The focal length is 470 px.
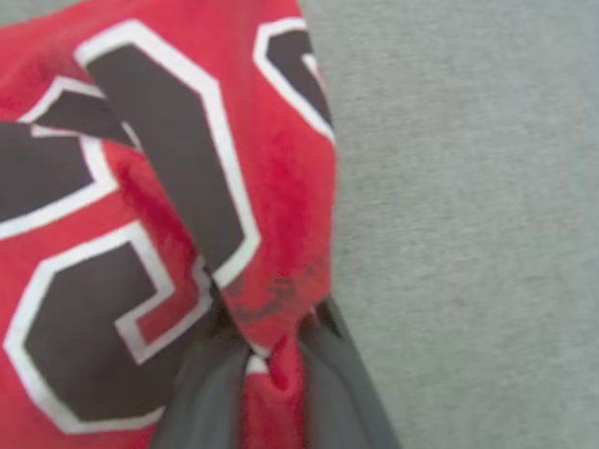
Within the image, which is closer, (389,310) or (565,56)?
(389,310)

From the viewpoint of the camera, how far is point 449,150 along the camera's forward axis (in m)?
0.173

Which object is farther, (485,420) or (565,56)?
(565,56)

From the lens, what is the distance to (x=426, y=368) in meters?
0.155

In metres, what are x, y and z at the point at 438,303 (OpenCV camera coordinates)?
(0.047, 0.026, 0.161)

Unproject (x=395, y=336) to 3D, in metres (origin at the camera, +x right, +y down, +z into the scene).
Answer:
(0.031, 0.037, 0.156)

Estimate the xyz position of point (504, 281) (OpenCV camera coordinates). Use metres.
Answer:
(0.071, 0.020, 0.167)

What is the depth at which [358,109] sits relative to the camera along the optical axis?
0.553ft

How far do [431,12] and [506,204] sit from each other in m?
0.078

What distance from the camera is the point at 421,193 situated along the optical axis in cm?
16.7

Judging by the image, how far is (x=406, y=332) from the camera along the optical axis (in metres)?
0.157

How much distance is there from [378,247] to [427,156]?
39 millimetres

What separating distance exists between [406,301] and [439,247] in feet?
0.073

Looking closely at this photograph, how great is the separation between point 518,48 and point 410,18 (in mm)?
45

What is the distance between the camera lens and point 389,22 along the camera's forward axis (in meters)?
0.179

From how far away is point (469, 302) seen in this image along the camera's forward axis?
6.41 inches

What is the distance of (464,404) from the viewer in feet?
0.509

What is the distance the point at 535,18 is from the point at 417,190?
0.093 m

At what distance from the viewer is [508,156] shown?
178 millimetres
